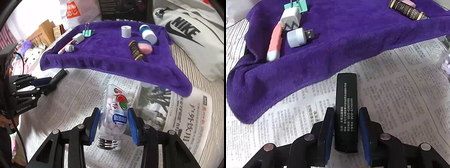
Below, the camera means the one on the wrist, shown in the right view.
From the image, the width of the black bar near x=346, y=109 is estimated at 0.020 m.
